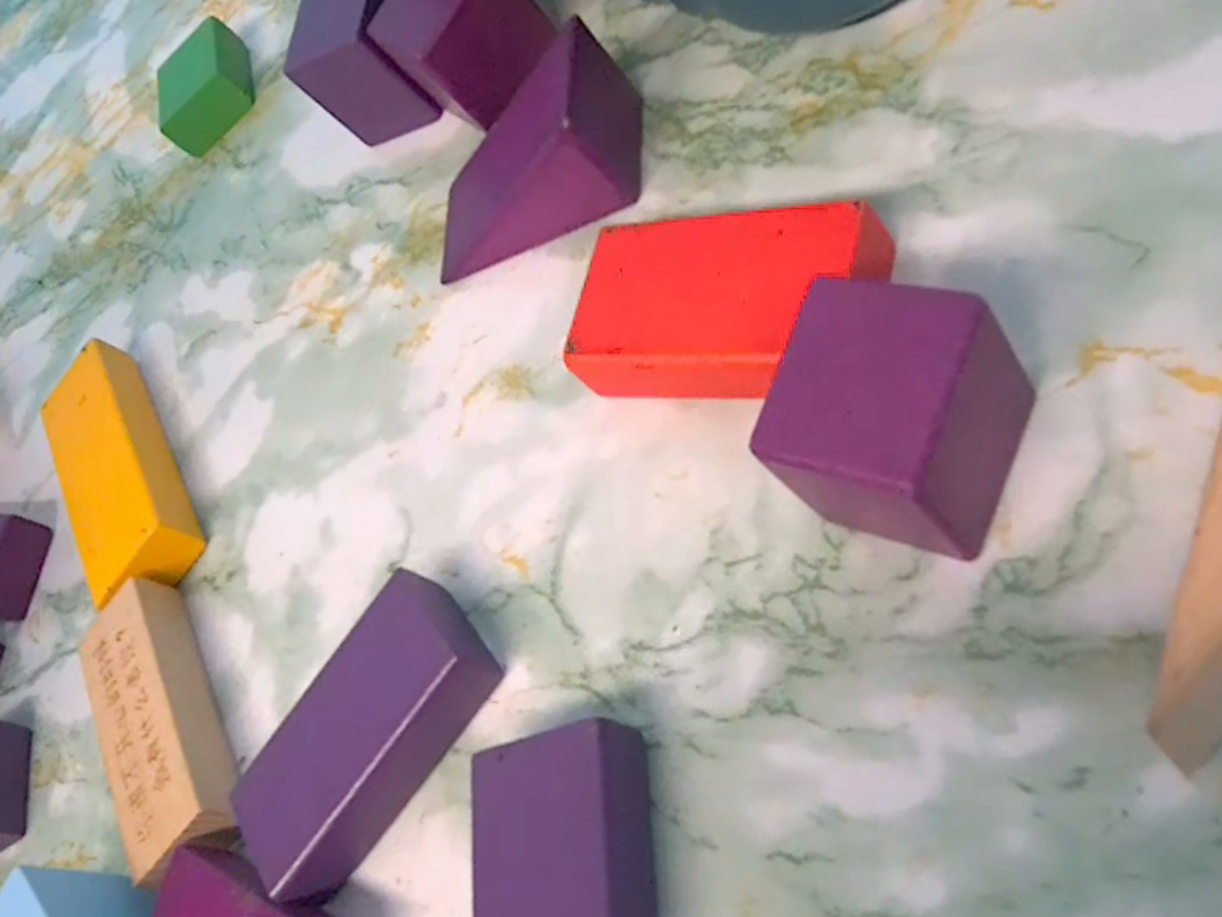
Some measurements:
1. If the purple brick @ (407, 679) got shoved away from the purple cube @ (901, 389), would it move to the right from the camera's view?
No.
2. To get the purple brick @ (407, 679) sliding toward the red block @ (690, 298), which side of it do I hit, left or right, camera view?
Left.
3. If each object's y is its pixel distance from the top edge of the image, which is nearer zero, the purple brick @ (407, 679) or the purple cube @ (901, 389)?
The purple cube.
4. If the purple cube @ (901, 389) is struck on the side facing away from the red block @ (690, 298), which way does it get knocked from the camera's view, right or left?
Left.
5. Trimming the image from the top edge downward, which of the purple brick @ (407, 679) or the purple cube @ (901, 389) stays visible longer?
The purple brick.
